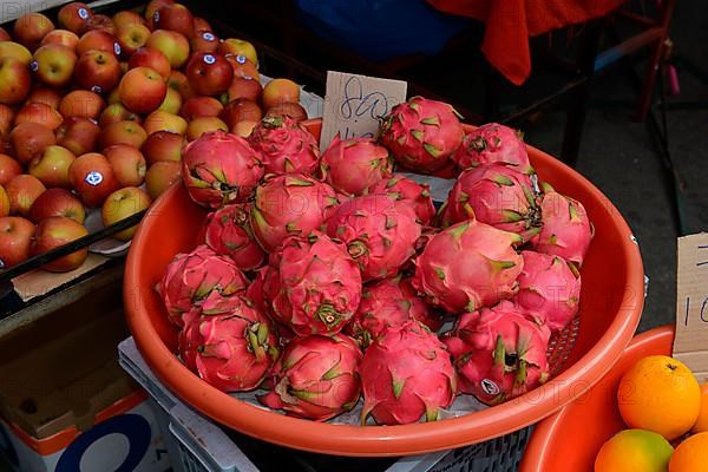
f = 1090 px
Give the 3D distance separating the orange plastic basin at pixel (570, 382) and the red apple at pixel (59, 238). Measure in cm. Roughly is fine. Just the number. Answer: 66
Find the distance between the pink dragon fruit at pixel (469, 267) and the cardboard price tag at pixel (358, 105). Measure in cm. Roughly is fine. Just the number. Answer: 32
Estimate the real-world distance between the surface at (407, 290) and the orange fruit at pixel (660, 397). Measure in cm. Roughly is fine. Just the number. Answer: 26
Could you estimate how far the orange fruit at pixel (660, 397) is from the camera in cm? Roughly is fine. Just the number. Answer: 103
